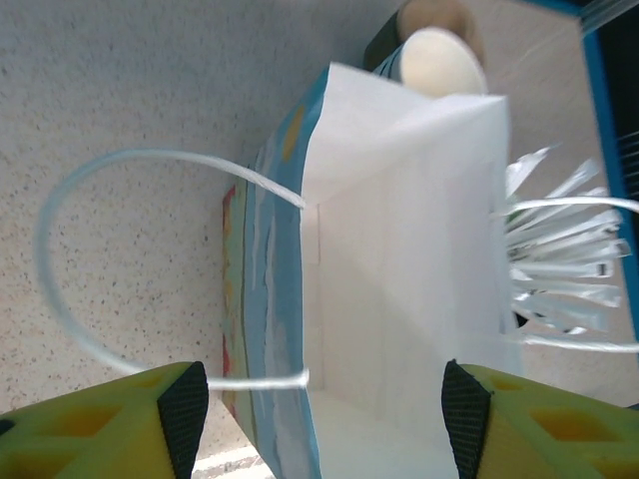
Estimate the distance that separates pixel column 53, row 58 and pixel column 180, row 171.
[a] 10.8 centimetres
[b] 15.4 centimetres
b
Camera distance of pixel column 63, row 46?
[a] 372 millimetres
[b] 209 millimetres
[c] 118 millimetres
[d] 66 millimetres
a
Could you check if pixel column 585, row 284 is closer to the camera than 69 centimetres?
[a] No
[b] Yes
b
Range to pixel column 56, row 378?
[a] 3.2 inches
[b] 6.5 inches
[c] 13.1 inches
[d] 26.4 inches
c
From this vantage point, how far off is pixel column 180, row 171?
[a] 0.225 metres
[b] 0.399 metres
b
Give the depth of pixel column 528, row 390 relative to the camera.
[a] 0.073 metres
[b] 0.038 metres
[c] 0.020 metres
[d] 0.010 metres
a
